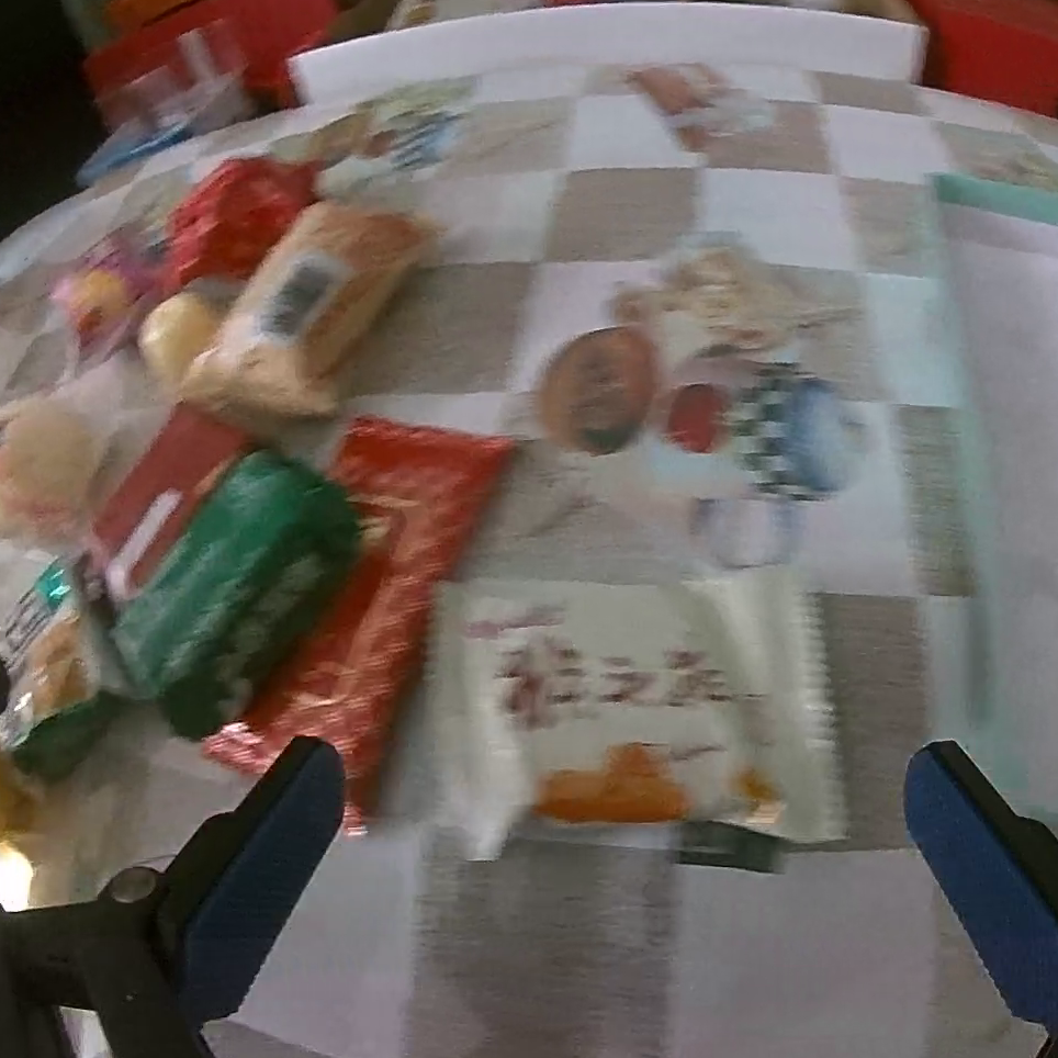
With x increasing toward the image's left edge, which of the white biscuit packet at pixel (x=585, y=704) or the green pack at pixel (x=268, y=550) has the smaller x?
the white biscuit packet
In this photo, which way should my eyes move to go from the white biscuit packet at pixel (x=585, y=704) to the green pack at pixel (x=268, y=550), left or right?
left
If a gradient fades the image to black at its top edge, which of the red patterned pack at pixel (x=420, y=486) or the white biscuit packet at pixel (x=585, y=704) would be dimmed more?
the red patterned pack
